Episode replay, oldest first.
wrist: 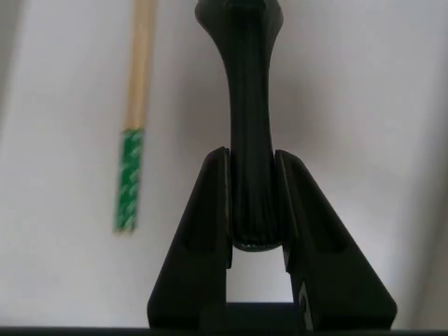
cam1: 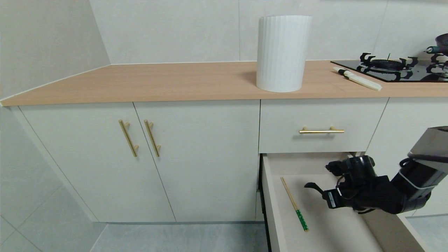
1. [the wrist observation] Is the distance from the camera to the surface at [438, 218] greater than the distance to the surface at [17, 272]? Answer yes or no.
No.
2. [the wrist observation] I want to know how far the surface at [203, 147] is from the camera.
0.237 m.
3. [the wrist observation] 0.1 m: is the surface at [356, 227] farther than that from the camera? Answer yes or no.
Yes.
